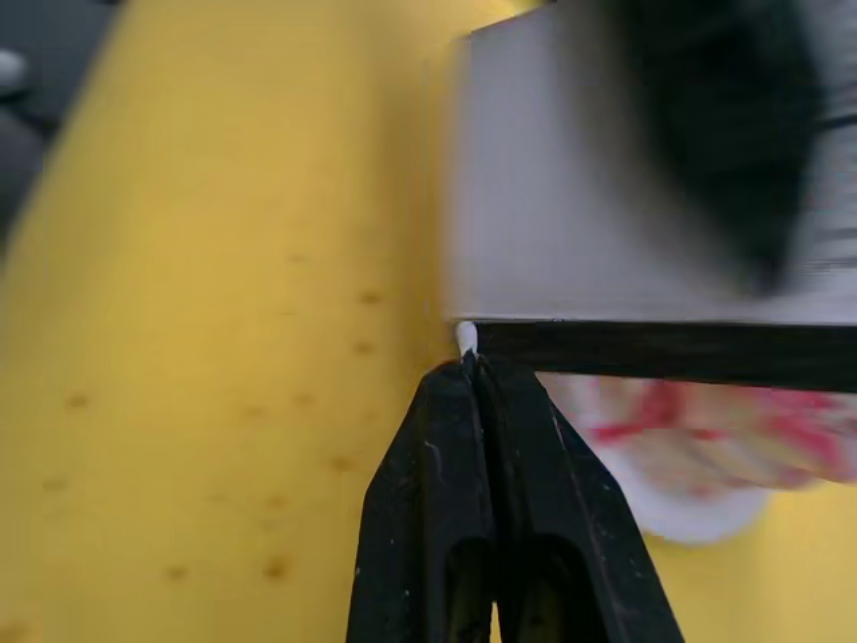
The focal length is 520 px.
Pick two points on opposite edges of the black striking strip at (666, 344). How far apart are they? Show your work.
Real span ≈ 1.0 cm
Edge pixels: (666, 378), (667, 323)
Span in the image = √((667 − 666)² + (378 − 323)²) = 55 px
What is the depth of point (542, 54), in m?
0.110
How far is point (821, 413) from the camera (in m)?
0.134
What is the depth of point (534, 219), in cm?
10.7
